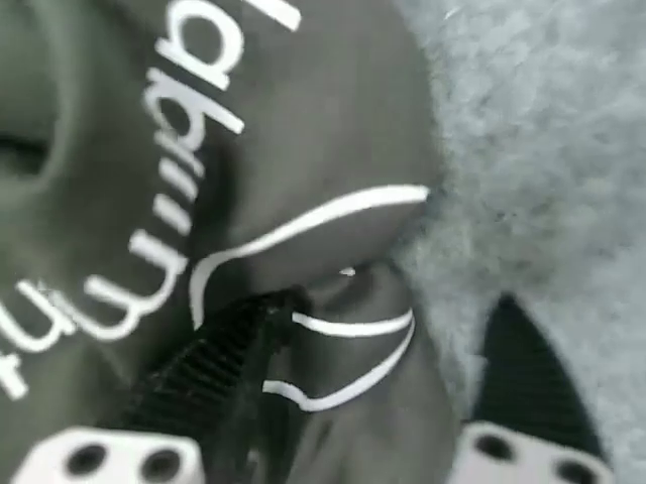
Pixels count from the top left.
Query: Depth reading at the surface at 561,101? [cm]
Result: 9.6 centimeters
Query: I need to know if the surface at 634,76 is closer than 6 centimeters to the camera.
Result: no
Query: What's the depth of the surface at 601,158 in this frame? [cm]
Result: 10.2 centimeters
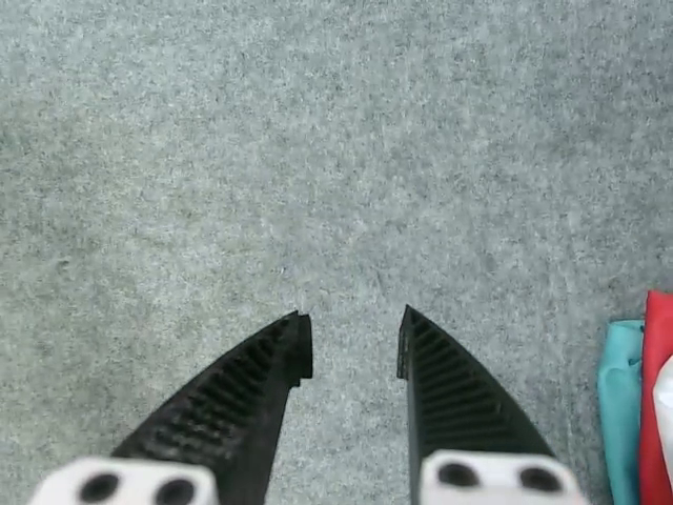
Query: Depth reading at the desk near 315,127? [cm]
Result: 26.6 centimeters
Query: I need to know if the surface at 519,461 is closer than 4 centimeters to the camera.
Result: no
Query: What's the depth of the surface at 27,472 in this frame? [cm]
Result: 34.3 centimeters
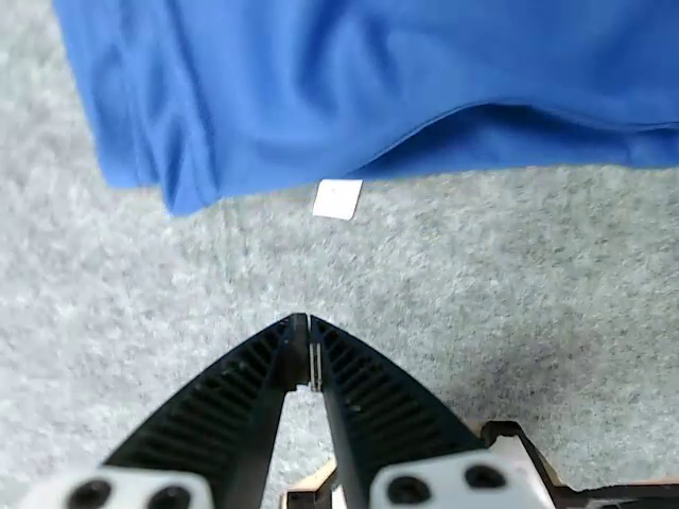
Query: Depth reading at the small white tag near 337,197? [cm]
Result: 17.3 centimeters
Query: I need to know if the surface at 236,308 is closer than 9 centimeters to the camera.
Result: no
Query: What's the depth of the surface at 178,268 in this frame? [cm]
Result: 18.6 centimeters
